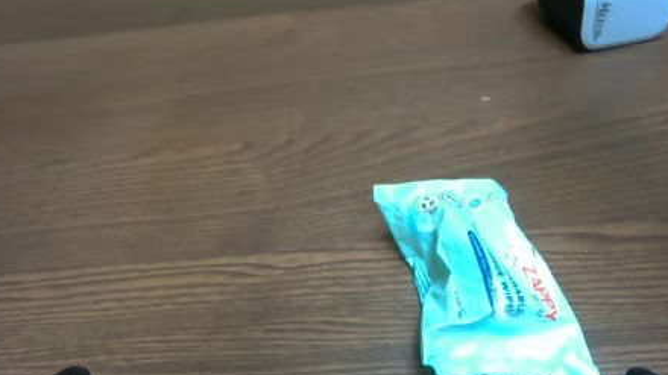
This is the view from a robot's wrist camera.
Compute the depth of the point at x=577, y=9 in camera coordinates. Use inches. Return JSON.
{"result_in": 17.1}

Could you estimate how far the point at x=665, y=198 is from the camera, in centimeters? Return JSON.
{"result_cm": 30.5}

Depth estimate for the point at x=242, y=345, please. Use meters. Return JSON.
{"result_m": 0.260}

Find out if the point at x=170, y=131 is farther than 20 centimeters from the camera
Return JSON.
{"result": true}

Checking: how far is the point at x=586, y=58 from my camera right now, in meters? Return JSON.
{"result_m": 0.441}

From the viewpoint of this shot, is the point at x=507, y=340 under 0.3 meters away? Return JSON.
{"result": true}

